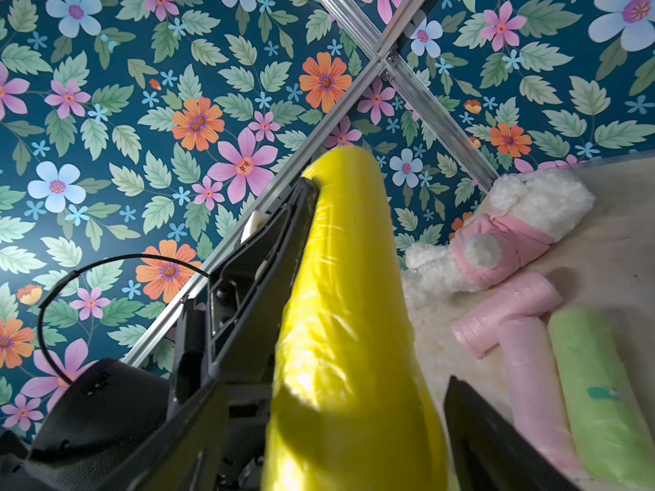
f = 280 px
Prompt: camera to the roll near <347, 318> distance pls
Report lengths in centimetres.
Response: Somewhere near 8.4 centimetres.

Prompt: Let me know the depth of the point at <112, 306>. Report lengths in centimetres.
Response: Close to 56.9 centimetres.

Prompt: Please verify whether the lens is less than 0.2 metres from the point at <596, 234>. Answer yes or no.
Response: No.

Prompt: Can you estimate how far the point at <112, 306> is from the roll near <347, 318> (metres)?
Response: I get 0.668 metres.

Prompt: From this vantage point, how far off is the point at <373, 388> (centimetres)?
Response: About 7.5 centimetres from the camera.

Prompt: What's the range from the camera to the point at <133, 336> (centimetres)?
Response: 58.3 centimetres or so.

